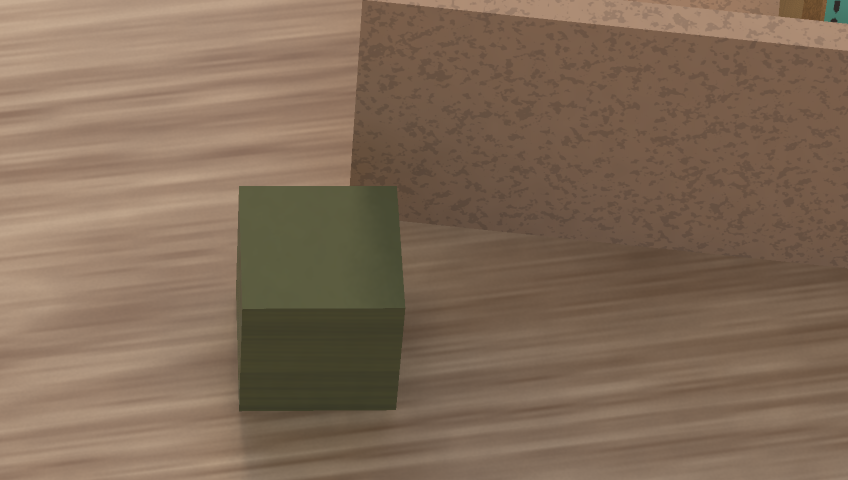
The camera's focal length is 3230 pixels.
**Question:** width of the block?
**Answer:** 3.8 centimeters

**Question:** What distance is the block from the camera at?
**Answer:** 73.0 centimeters

